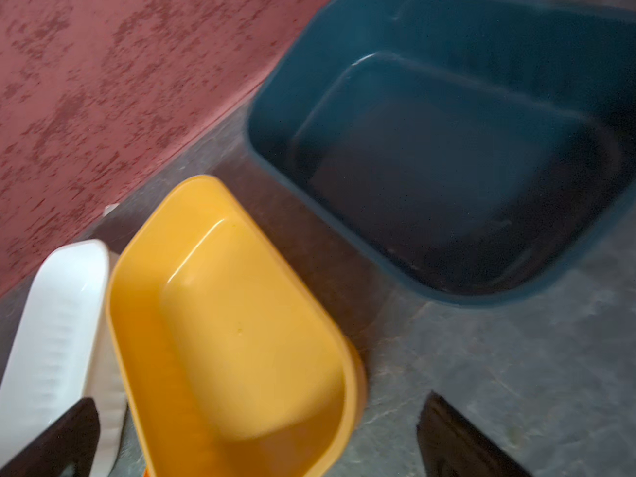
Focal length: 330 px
Ranking the point at (81, 317) and the point at (457, 77) by distance from the camera, which comes out farther? the point at (81, 317)
Ranking the point at (15, 398) and the point at (97, 425) by distance from the camera, which comes out farther? the point at (15, 398)
Ranking the point at (50, 263) and the point at (576, 202) by distance from the camera, which comes out farther? the point at (50, 263)
the depth at the point at (395, 65)? about 31.0 cm
What's the length of the vector from the point at (81, 317) to the point at (15, 398)? about 10.7 cm
